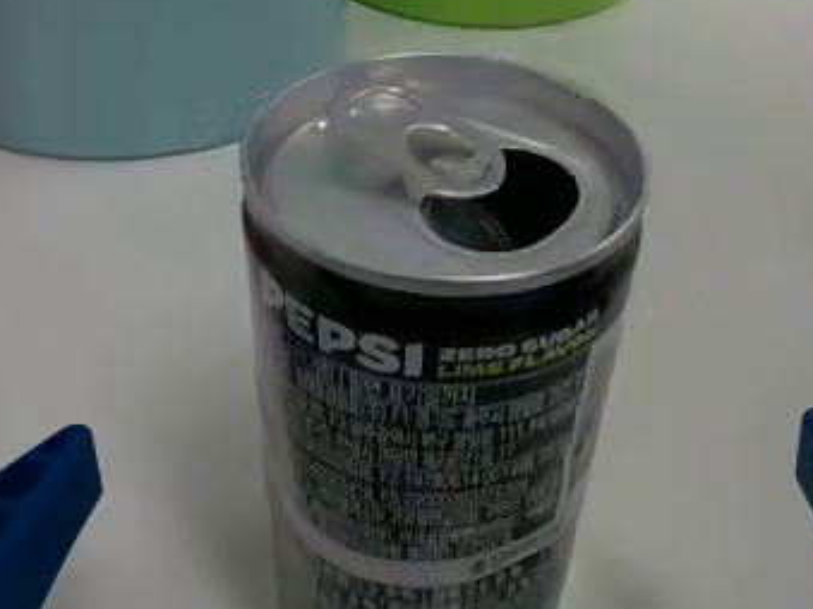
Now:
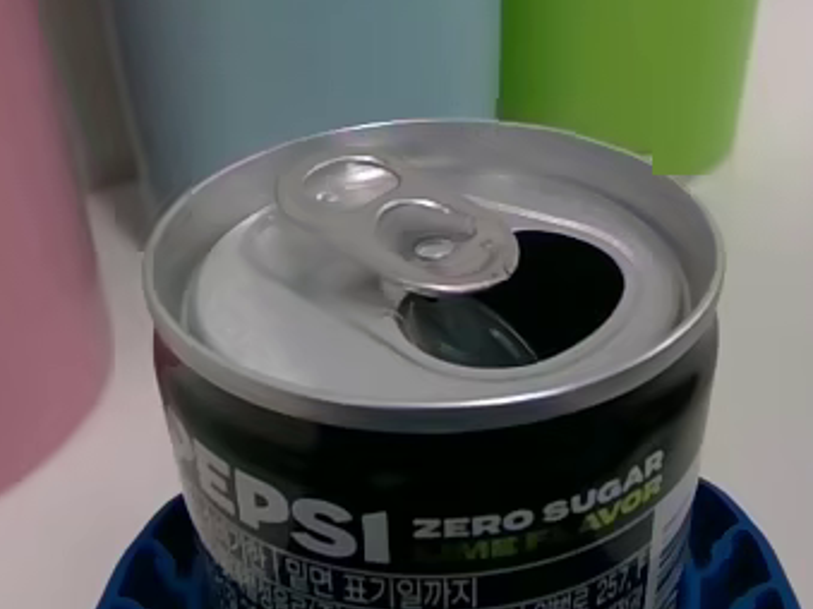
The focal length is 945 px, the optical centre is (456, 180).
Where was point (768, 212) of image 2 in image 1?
[665, 59]
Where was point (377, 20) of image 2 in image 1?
out of view
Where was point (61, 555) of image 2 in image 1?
out of view
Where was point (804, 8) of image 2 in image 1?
out of view
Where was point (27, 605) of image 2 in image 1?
out of view
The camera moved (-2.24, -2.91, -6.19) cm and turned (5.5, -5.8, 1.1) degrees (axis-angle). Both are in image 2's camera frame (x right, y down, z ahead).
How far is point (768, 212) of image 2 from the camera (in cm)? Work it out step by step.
Same point in image 1: (665, 59)
Lens distortion: small
Without the rotation = (665, 59) rotated by (-5.5, 5.8, -1.1) degrees = (764, 143)
Disparity in y = 143 - 212 = -69 px
Pixels from centre = 143 - 180 = -37 px
Depth = (focal length · move down - pixels from centre · move ahead) / disparity = (945 · (-2.91) - (-37) · (-6.19)) / (-69) = (-2749.95 - 229.03) / (-69) = -2978.98 / (-69) = 43.2 cm
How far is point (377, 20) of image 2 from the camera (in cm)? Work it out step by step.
Same point in image 1: out of view, so can't triangulate
Depth by eye ≈ 31.1 cm
